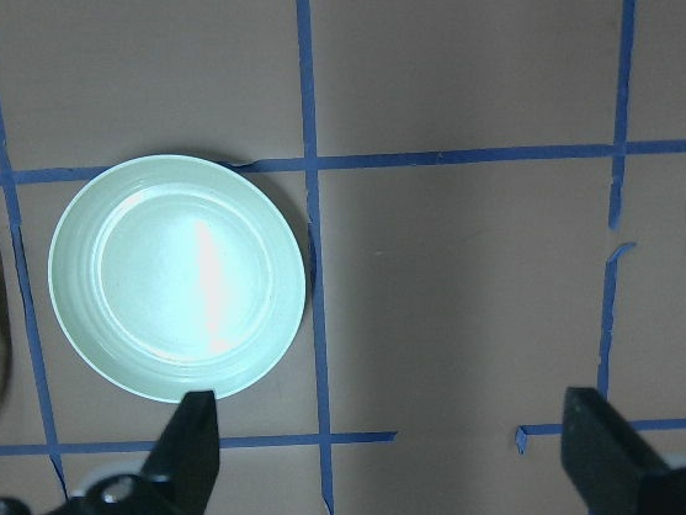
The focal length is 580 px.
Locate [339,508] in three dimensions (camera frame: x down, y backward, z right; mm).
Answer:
(225, -513, -3)

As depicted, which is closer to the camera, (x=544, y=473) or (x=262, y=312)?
(x=262, y=312)

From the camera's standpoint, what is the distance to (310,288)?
0.469 metres

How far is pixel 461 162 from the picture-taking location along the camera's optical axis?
44.7 cm

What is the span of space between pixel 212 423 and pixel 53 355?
0.405m

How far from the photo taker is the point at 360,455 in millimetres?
502

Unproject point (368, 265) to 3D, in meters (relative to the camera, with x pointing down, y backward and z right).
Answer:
(0.006, -0.465, 0.021)

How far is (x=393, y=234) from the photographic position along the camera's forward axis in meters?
0.459

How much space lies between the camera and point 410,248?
46.1 cm

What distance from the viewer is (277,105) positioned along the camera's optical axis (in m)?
0.439

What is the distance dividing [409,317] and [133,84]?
0.281 meters

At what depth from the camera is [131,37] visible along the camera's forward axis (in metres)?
0.429

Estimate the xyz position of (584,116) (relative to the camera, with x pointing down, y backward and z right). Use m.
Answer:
(-0.108, -0.439, 0.184)

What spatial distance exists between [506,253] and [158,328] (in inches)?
11.39

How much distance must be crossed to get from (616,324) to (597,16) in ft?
0.793

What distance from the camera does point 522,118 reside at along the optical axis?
1.443 ft

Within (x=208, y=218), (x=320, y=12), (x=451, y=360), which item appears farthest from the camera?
(x=451, y=360)

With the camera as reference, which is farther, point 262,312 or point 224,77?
point 262,312

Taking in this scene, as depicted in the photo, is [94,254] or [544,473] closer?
[94,254]

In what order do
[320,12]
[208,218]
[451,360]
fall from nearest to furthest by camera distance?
[320,12] → [208,218] → [451,360]

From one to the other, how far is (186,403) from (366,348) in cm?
35.3

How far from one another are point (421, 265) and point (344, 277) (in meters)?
0.063

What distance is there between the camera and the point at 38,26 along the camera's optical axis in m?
0.427
